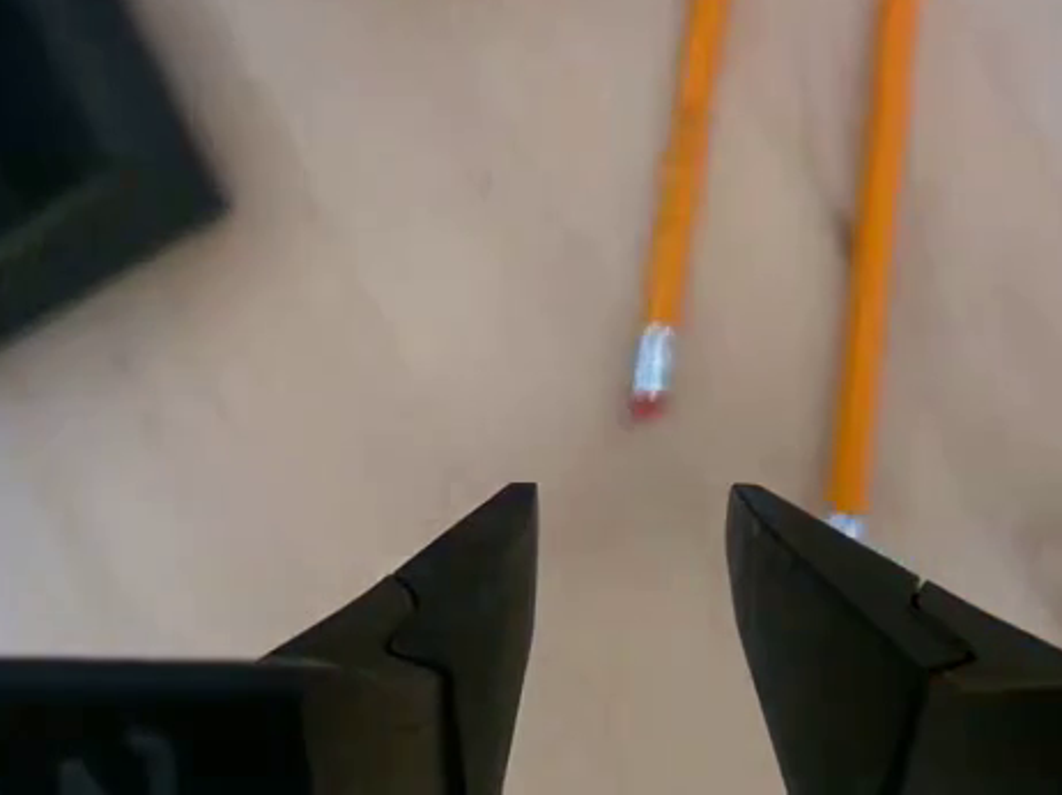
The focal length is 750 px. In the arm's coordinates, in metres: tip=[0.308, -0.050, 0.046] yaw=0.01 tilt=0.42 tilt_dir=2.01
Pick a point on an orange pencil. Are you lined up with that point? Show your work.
Orange pencil: at (686, 159)
Where the gripper would land: (659, 485)
Gap right in the image: about 0.006 m
Gap up in the image: about 0.069 m
Image right, in the arm's axes = (cos(yaw), sin(yaw)) = (cos(0.01), sin(0.01)) = (1.000, 0.010)
Image up, in the arm's axes = (-sin(yaw), cos(yaw)) = (-0.010, 1.000)
Move = gap right * image right + gap up * image up = 0.006 * (1.000, 0.010) + 0.069 * (-0.010, 1.000) = (0.005, 0.069) m
New position = tip + move = (0.308, -0.050) + (0.005, 0.069) = (0.313, 0.019) m
Length of the move = sqrt(0.005^2 + 0.069^2) = 0.069 m
Lined up (within 0.02 m)? 0.069 >= 0.02, so no
